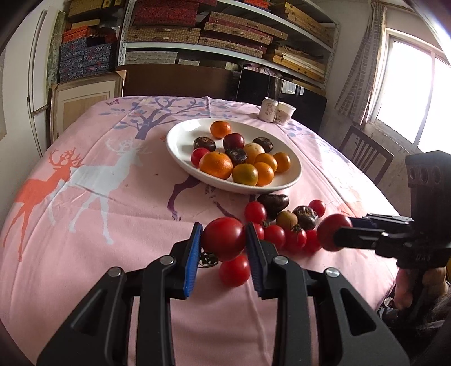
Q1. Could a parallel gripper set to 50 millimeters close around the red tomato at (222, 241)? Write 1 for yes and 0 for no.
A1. 1

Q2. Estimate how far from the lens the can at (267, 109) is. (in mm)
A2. 599 millimeters.

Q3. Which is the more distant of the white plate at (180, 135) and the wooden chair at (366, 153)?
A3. The wooden chair.

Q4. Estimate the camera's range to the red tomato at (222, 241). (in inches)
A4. 4.1 inches.

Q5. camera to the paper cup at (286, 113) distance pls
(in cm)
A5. 60.2 centimeters.

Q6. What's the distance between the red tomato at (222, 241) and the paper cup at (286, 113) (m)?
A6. 0.639 meters.

